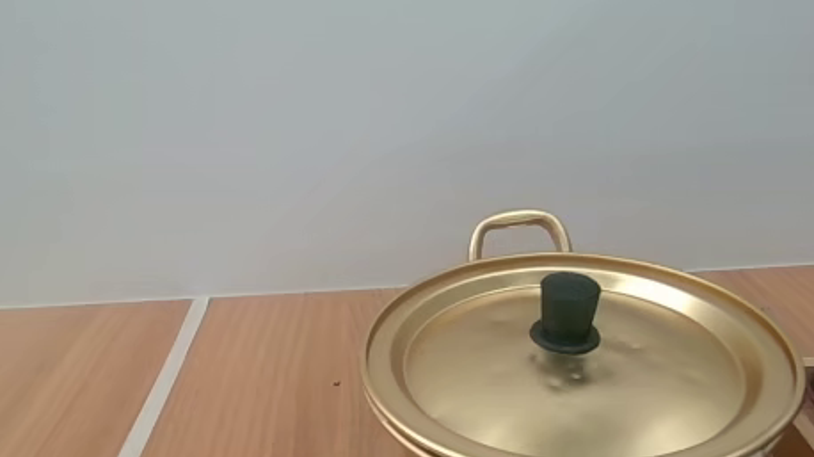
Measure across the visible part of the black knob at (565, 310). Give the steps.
True span ≈ 3.2 cm
Edge pixels: (565, 272), (565, 352)
Span in pixels = 352 - 272 = 80 px
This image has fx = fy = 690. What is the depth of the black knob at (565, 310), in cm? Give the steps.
Depth = focal length * true span / span in pixels = 690 * 3.2 / 80 = 27.6 cm
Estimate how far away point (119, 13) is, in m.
0.407
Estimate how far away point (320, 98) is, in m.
0.432
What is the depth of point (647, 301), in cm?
32.3
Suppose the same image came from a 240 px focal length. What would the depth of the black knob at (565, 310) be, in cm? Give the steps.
Depth = focal length * true span / span in pixels = 240 * 3.2 / 80 = 9.6 cm
